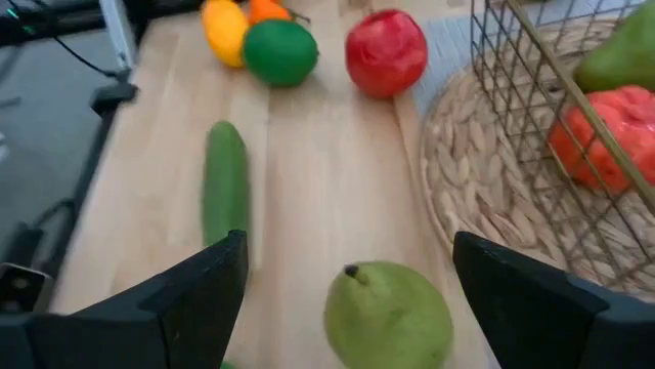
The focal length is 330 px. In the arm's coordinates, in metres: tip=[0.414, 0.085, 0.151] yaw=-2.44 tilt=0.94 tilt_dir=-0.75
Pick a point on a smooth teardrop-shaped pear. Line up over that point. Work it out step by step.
Smooth teardrop-shaped pear: at (389, 317)
Spot straight below the gripper: (367, 299)
Offset right in the image ≈ 0.010 m
Offset up in the image ≈ -0.007 m
Image right, in the arm's axes = (cos(yaw), sin(yaw)) = (cos(-2.44), sin(-2.44)) = (-0.764, -0.645)
Image up, in the arm's axes = (-sin(yaw), cos(yaw)) = (0.645, -0.764)
Move = offset right · image right + offset up · image up = 0.010 · (-0.764, -0.645) + (-0.007) · (0.645, -0.764) = (-0.012, -0.001) m
Target = tip + move = (0.414, 0.085) + (-0.012, -0.001) = (0.402, 0.084) m
Distance to move = √((-0.012)² + (-0.001)²) = 0.012 m
Already lined up (within 0.02 m)? 0.012 < 0.02, so yes
